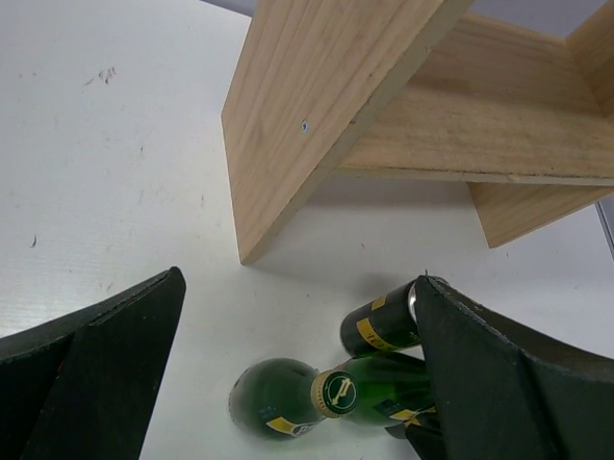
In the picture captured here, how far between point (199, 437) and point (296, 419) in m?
0.14

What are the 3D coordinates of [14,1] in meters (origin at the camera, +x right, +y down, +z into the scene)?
(-0.336, -0.262, 0.471)

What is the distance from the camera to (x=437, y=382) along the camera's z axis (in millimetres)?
121

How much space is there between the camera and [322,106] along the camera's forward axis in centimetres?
26.5

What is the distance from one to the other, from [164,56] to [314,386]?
453 mm

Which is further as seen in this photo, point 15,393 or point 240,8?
point 240,8

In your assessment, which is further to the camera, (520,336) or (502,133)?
(502,133)

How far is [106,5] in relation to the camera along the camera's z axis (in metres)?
0.52

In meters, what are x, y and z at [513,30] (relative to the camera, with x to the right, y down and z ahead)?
(0.232, -0.224, 0.452)

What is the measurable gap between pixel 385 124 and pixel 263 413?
23.7 cm

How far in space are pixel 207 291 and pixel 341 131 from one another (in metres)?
0.25

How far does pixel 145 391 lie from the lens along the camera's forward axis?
4.70 inches

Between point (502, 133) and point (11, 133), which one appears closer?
point (502, 133)

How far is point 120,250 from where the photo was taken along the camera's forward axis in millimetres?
409

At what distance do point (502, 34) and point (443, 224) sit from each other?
0.26 m

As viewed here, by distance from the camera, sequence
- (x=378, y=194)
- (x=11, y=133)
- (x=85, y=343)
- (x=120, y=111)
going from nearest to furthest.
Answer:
(x=85, y=343) < (x=11, y=133) < (x=120, y=111) < (x=378, y=194)

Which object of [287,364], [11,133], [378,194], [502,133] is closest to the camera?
[287,364]

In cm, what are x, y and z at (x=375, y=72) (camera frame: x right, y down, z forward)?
(3.5, -8.2, 21.1)

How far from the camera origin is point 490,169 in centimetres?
33.9

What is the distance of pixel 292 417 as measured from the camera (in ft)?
0.93

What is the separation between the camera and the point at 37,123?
1.402 feet

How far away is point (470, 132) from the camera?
348mm

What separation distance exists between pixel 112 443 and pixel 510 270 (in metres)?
0.62
